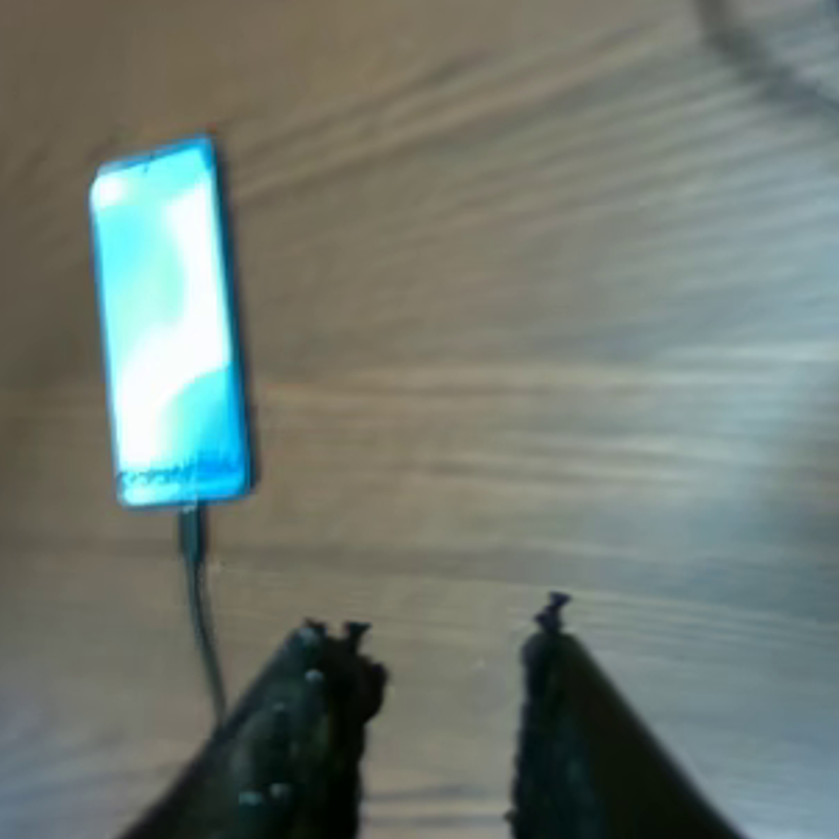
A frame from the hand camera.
Measured from the camera, the phone is 404 millimetres away.
The physical length of the phone comes to roughly 160 millimetres.
